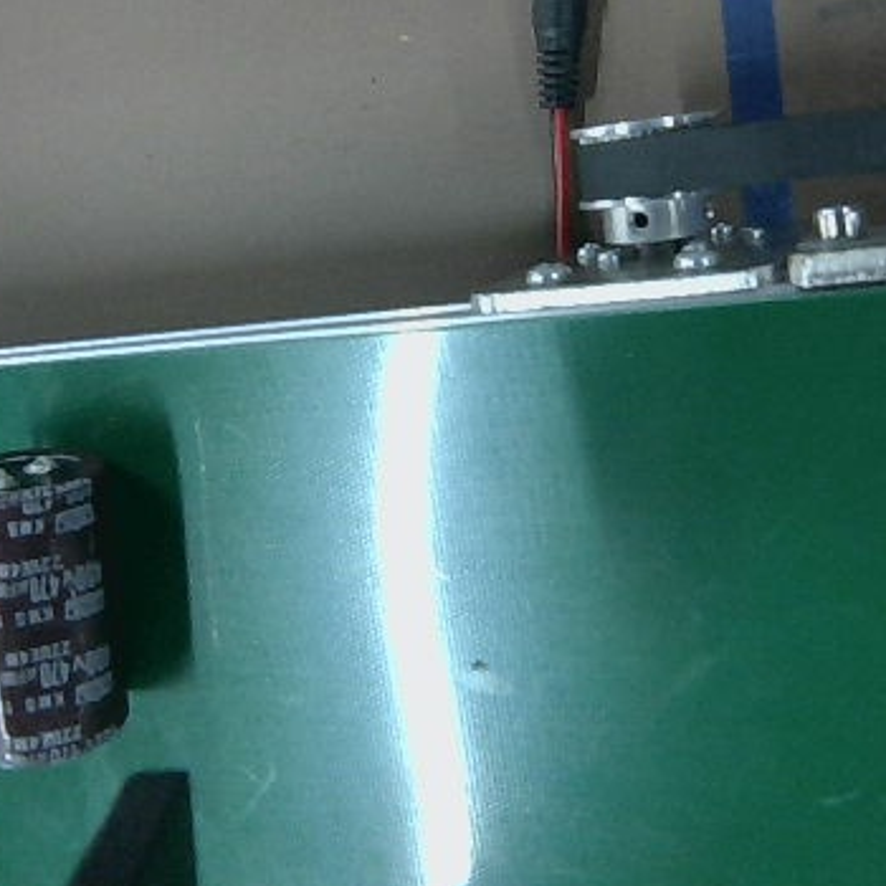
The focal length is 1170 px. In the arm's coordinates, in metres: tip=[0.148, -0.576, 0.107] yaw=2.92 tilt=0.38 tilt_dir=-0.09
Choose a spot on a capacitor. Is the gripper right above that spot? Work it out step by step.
Capacitor: at (39, 697)
Spot straight below the gripper: (611, 677)
Error right in the image ≈ -0.103 m
Error up in the image ≈ -0.011 m
Image right, in the arm's axes = (cos(yaw), sin(yaw)) = (cos(2.92), sin(2.92)) = (-0.976, 0.220)
Image up, in the arm's axes = (-sin(yaw), cos(yaw)) = (-0.220, -0.976)
Move = error right × image right + error up × image up = -0.103 × (-0.976, 0.220) + (-0.011) × (-0.220, -0.976) = (0.103, -0.012) m
New position = tip + move = (0.148, -0.576) + (0.103, -0.012) = (0.251, -0.588) m
Length of the move = √(0.103² + (-0.012)²) = 0.104 m
Lined up (within 0.02 m)? 0.104 ≥ 0.02, so no
